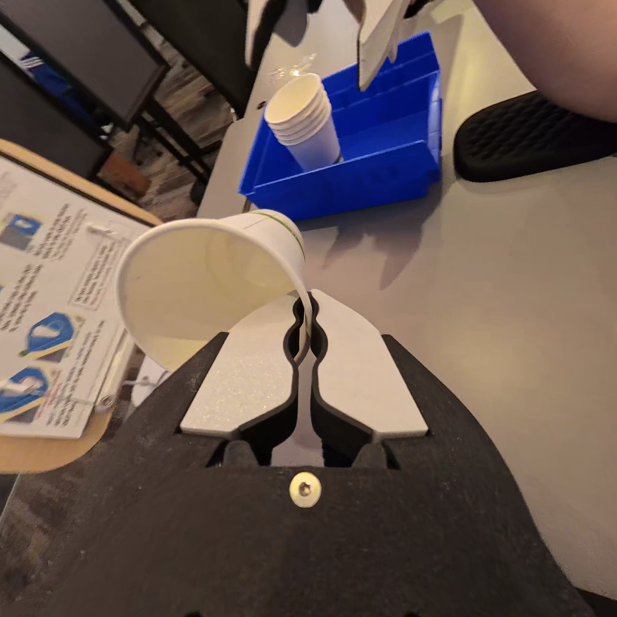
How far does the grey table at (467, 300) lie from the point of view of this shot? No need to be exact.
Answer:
The grey table at (467, 300) lies at roughly 12 inches from the camera.
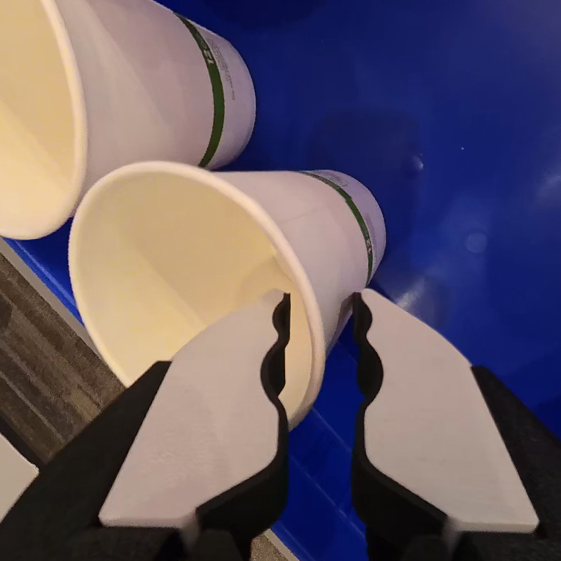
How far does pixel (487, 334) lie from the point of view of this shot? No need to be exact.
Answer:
Pixel (487, 334) lies at roughly 7 inches from the camera.
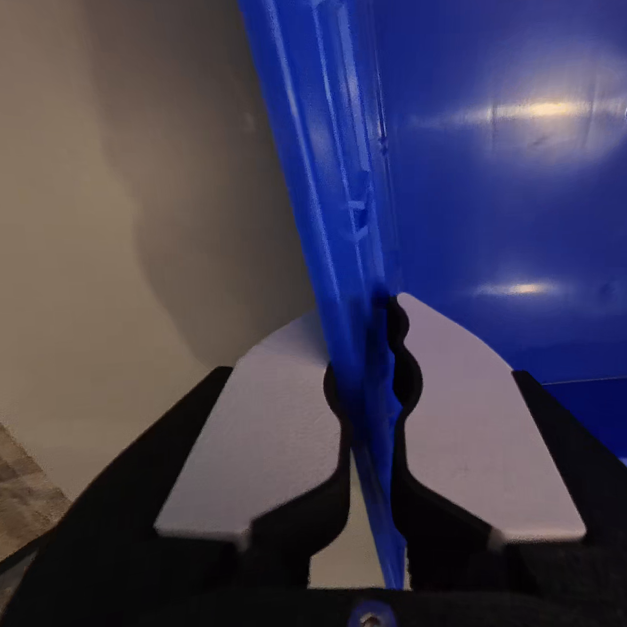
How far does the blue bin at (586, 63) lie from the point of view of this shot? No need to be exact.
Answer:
The blue bin at (586, 63) lies at roughly 6 inches from the camera.
